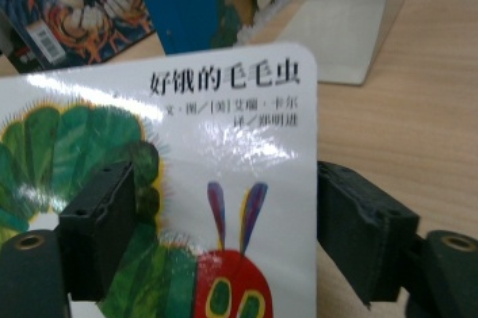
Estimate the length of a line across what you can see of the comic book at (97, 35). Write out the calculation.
Actual size: about 13.4 cm
Endpoints: (20, 35), (146, 35)
Size in pixels = 146 - 20 = 126 px
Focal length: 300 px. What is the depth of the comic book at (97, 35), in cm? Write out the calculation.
Distance from the camera = focal length * actual size / size in pixels = 300 * 13.4 / 126 = 31.9 cm
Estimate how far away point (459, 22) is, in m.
0.207
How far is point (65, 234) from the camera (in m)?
0.063
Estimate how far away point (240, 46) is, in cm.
27.2
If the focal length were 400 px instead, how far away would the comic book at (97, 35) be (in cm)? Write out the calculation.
Distance from the camera = focal length * actual size / size in pixels = 400 * 13.4 / 126 = 42.5 cm
